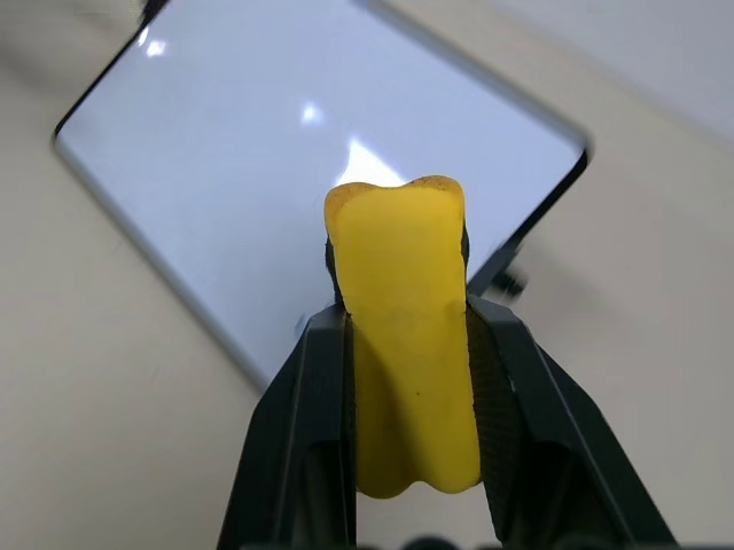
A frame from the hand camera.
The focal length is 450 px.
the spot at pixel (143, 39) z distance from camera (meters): 0.289
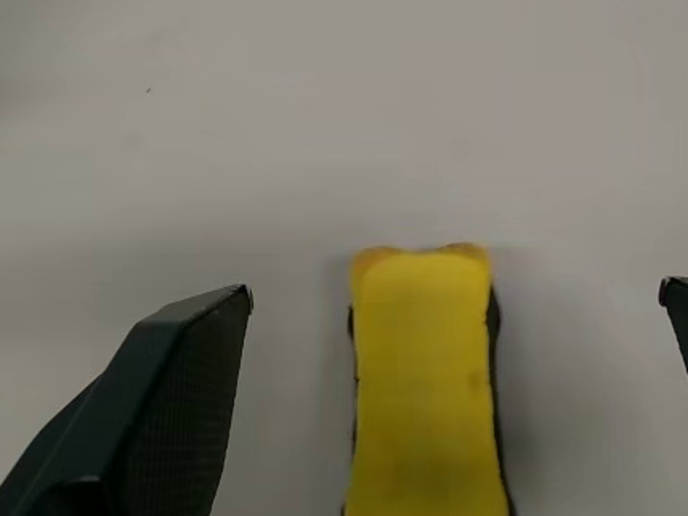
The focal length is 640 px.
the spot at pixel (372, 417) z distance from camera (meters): 0.140
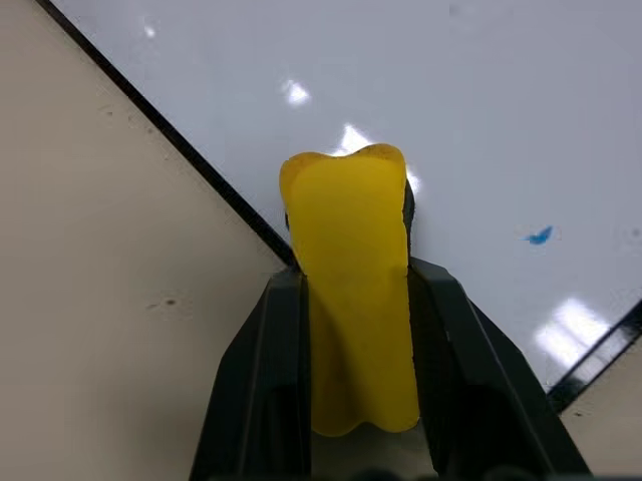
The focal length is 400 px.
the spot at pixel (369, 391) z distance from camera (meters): 0.089
